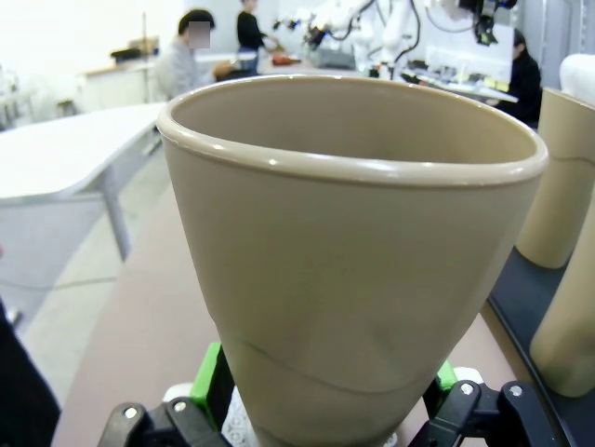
Input: Can you tell if the surface at <133, 391> is closer to the camera than the surface at <45, 80>?
Output: Yep
Input: Can you tell if the surface at <50, 400> is closer to the camera than the surface at <268, 14>?
Output: Yep
Input: Can you tell if the surface at <365, 134> is closer to the camera than the surface at <105, 297>?
Output: Yep
Input: Looking at this photo, what's the depth of the surface at <207, 428>? [cm] Roughly is fine.
Output: 8
Input: Give me the direct distance from the surface at <207, 428> to the surface at <133, 391>. [cm] Roughly is fine.
Output: 12
